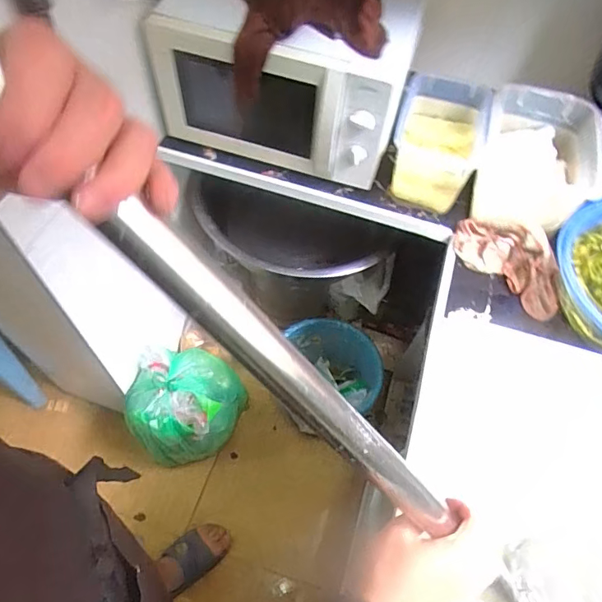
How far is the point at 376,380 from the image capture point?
49.32 inches

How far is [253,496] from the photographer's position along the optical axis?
4.098 ft

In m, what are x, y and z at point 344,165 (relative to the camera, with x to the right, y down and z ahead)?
(0.072, -0.224, 0.783)

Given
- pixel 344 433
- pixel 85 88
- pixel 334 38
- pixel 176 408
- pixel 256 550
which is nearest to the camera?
pixel 85 88

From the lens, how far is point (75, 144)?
0.19 m

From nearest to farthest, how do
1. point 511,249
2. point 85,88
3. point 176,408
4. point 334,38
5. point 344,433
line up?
point 85,88, point 344,433, point 334,38, point 511,249, point 176,408

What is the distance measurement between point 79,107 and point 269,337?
5.93 inches

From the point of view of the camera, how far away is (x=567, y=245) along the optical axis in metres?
0.69

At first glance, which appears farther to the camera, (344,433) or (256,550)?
(256,550)

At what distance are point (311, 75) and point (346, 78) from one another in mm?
49

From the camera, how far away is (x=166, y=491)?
4.096 feet

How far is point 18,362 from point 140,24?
0.92 metres

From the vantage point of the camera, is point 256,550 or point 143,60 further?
point 256,550

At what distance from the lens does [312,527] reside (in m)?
1.19

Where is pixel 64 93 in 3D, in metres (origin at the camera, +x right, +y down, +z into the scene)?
(-0.093, -0.082, 0.186)

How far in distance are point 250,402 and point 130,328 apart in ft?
1.43

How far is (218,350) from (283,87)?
0.81m

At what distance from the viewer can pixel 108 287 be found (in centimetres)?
91.3

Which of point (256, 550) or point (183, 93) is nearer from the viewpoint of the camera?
point (183, 93)

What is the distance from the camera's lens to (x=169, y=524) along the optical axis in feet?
3.98

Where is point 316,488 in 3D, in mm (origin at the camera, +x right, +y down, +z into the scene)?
(40, 491, 1234)

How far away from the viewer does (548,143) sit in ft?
2.49

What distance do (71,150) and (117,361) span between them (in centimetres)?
93.7
